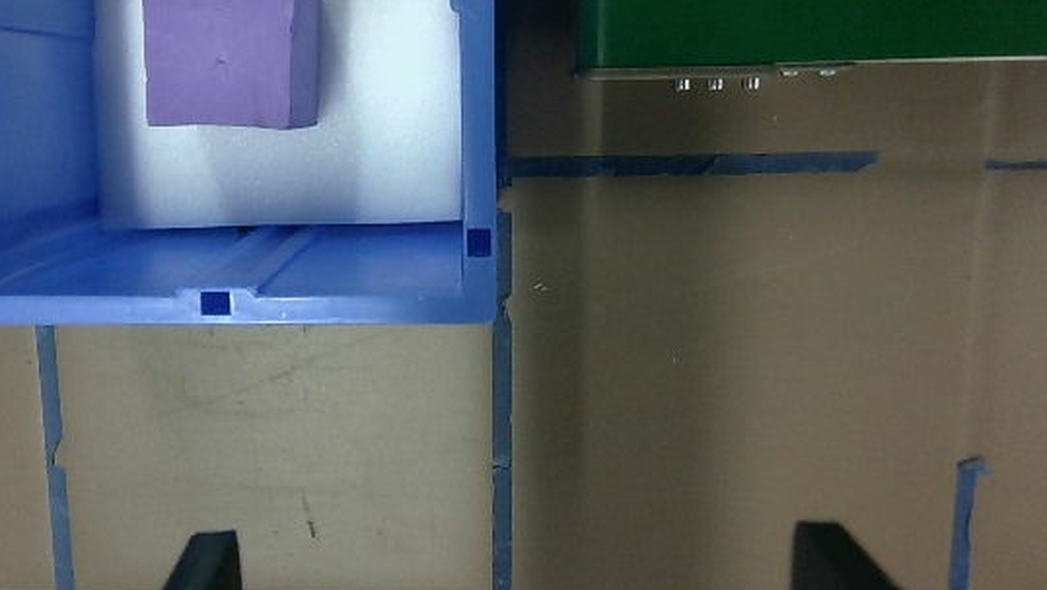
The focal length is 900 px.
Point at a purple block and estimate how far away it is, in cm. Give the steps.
Location: (228, 43)
Endpoints: (145, 50), (318, 53)
Apparent size = √((318 − 145)² + (53 − 50)²) = 173 px
Real size ≈ 7.1 cm
Depth = focal length × real size ÷ apparent size = 900 × 7.1 ÷ 173 = 36.9 cm
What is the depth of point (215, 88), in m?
0.353
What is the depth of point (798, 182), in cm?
43.9
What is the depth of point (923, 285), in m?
0.444
